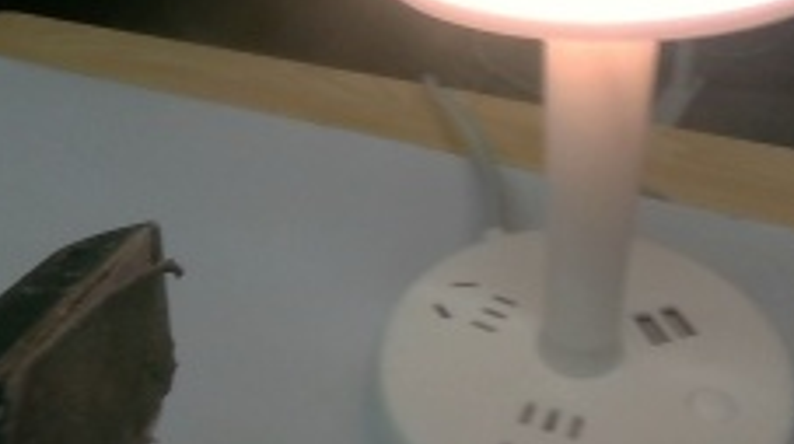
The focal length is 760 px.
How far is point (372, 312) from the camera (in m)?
0.279
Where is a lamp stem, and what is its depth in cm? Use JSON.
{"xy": [599, 71], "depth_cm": 15.6}
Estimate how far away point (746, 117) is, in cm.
161.4
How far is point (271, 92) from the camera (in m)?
0.470
